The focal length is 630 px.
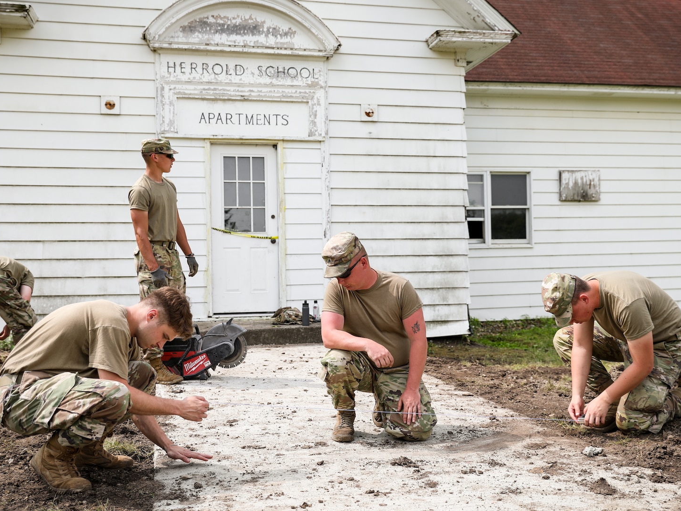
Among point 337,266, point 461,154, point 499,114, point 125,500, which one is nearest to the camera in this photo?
point 125,500

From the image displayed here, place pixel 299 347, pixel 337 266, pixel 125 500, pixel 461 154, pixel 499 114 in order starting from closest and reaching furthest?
pixel 125 500 → pixel 337 266 → pixel 299 347 → pixel 461 154 → pixel 499 114

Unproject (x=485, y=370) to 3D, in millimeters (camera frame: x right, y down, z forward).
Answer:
(1494, 1188, 6517)

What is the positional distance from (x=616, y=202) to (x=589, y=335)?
24.9 feet

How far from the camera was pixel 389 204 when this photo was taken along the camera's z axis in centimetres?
843

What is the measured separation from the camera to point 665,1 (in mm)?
13494

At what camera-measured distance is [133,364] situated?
3389mm

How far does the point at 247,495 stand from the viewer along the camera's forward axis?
9.97 ft

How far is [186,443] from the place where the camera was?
3918mm

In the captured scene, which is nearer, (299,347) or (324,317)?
(324,317)

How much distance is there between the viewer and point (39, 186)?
24.0ft

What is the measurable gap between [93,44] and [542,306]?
786cm

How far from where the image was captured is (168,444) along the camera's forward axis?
3.42 metres

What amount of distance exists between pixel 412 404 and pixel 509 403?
1.59 meters

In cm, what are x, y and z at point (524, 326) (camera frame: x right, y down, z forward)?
(294, 114, 1011)

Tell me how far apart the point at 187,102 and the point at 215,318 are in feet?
8.90

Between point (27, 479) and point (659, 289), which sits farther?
point (659, 289)

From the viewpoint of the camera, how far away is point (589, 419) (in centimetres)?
388

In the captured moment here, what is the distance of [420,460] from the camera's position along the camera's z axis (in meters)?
3.56

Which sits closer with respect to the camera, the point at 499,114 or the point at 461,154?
the point at 461,154

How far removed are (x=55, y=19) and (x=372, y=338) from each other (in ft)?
19.5

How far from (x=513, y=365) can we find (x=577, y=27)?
8.10 m

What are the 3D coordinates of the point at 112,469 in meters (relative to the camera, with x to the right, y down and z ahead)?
(-1.25, 1.17, 3.40)
